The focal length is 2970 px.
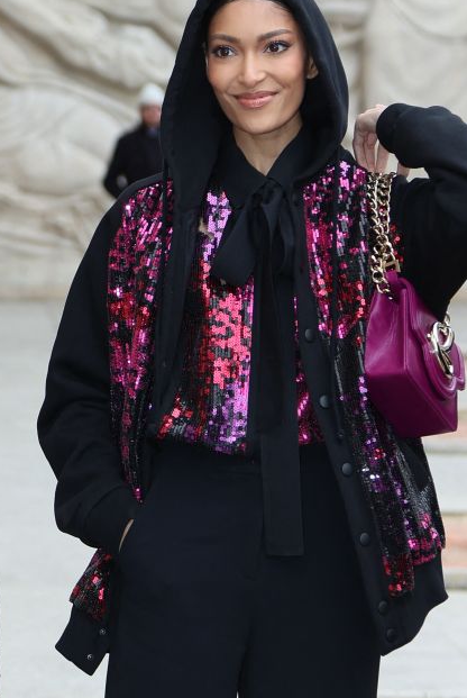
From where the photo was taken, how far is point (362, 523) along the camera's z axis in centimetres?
429

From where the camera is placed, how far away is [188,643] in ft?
14.0

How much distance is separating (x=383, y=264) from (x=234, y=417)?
0.35 m

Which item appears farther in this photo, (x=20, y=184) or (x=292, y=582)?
(x=20, y=184)

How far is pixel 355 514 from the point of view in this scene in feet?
14.0

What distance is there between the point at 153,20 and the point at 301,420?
22.3 meters

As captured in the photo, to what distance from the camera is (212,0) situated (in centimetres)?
453

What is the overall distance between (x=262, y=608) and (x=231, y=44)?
873mm

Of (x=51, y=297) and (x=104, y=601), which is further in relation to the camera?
(x=51, y=297)

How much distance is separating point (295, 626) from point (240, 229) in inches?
23.6

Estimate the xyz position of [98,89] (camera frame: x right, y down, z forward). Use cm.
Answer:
(-122, -235, 2681)

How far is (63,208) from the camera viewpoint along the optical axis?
86.1 ft

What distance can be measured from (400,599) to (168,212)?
27.8 inches

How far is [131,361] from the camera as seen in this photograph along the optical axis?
14.9ft

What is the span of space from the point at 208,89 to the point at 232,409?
64 centimetres

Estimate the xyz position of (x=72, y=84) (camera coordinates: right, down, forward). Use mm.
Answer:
(-1454, -2381, 26758)

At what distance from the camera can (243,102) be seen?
14.8 ft

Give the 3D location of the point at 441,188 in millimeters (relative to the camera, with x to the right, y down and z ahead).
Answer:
(311, -240, 4427)

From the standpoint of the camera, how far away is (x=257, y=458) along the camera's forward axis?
430cm

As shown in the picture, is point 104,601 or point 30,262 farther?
point 30,262

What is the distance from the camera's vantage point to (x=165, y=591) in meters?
4.27
